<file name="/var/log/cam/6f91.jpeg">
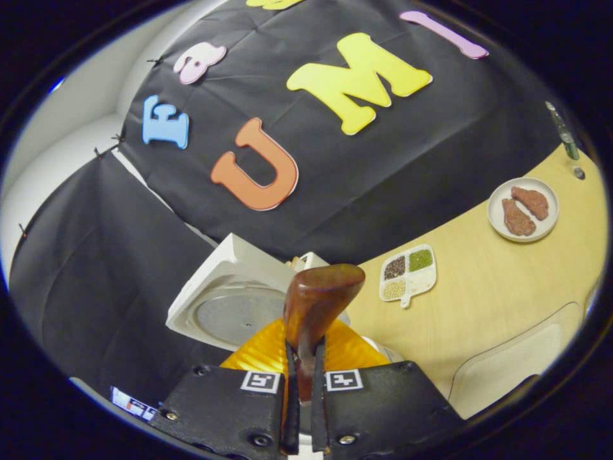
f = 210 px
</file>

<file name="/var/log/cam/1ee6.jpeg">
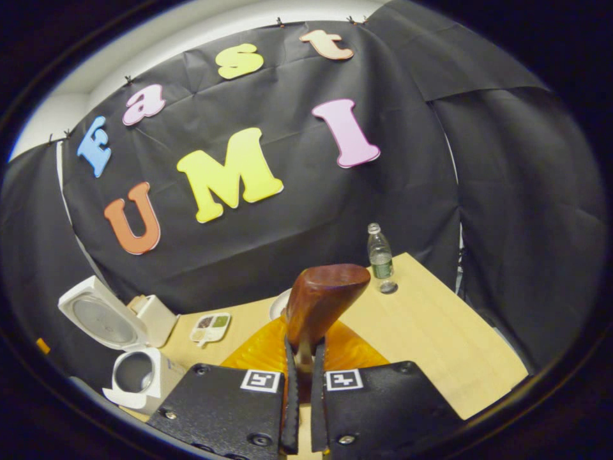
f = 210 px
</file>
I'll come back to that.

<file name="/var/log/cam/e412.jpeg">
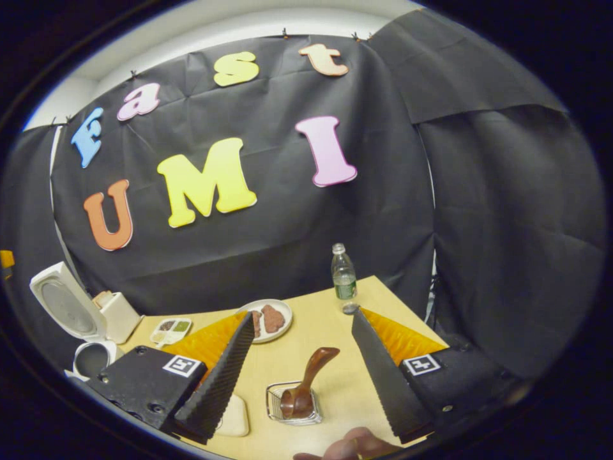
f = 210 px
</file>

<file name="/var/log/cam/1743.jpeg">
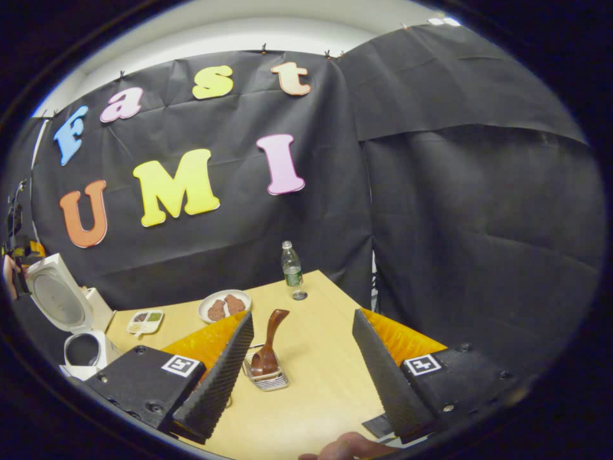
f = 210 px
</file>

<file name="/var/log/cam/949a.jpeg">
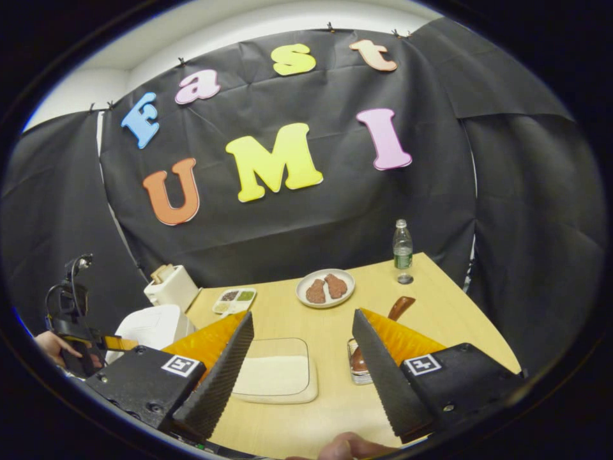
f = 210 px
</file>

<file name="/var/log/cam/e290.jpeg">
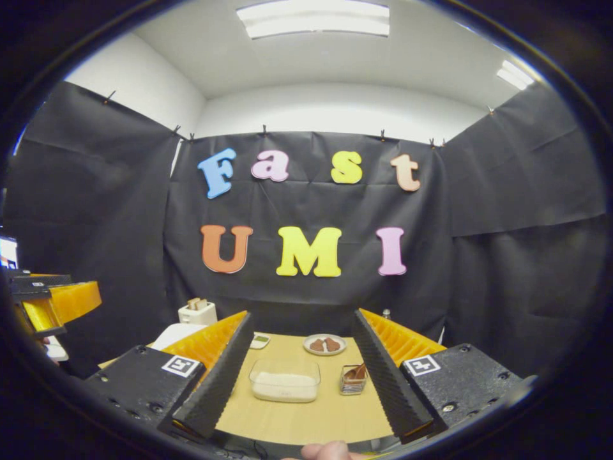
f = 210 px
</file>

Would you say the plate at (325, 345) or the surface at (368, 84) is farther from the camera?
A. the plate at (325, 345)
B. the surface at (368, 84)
B
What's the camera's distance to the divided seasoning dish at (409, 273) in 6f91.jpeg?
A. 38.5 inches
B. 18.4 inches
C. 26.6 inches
B
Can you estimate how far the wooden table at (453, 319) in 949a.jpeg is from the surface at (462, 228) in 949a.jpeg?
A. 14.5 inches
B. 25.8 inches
B
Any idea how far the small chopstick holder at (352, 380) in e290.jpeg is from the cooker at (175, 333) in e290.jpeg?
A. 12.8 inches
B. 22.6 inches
B
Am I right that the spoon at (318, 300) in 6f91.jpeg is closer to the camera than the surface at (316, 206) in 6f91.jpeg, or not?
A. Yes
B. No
A
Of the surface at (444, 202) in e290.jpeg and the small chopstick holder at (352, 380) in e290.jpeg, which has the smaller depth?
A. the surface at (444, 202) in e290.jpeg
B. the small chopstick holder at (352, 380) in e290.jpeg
B
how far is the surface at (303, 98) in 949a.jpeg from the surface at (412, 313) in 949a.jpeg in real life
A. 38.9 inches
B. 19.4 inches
A
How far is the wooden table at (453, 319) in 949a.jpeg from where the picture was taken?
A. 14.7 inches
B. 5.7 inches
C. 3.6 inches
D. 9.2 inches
A
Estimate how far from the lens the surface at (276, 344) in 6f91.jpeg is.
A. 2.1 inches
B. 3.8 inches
B
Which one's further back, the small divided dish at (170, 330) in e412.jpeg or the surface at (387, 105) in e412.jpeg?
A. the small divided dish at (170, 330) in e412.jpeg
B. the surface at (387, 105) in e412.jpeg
B
